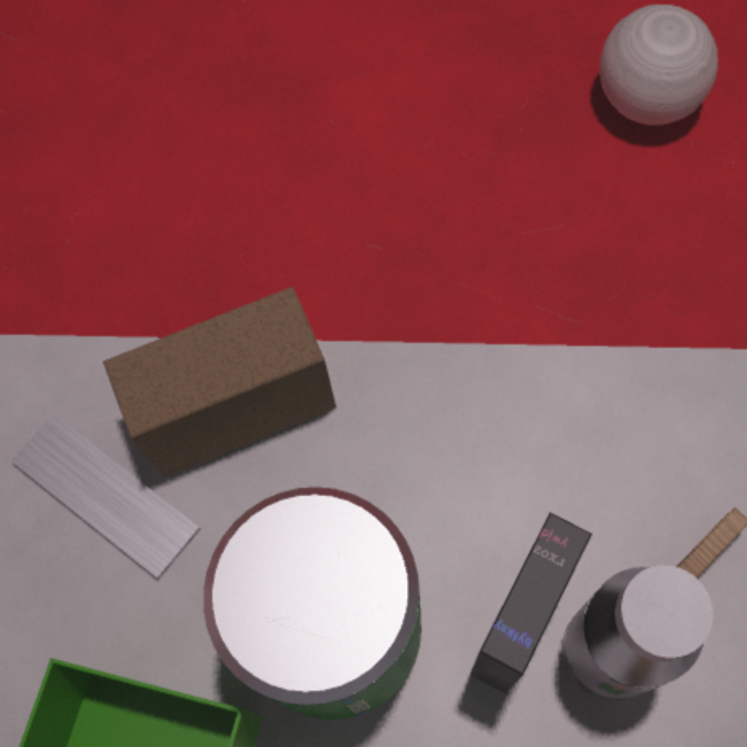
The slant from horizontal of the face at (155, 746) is 0 degrees.
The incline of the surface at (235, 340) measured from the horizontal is 0 degrees.
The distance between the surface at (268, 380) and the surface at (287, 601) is 108 millimeters.
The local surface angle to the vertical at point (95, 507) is 90 degrees.
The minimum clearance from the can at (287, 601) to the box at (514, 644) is 23 millimeters.
